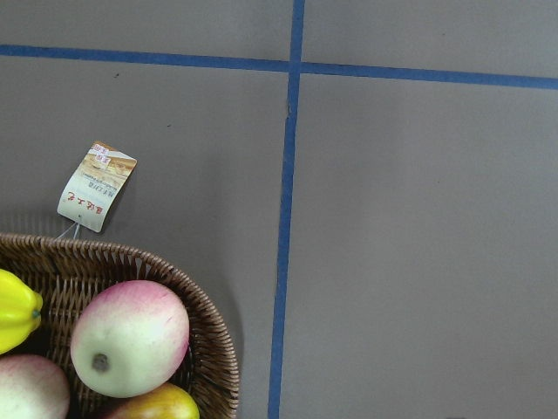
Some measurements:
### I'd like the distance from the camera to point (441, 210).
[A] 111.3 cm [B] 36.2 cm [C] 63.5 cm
B

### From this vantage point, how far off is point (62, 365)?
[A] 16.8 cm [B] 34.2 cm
B

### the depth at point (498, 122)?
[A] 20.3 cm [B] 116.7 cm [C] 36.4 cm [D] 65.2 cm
C

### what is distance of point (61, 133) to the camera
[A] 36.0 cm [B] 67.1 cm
A

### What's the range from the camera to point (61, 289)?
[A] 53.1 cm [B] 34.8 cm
B

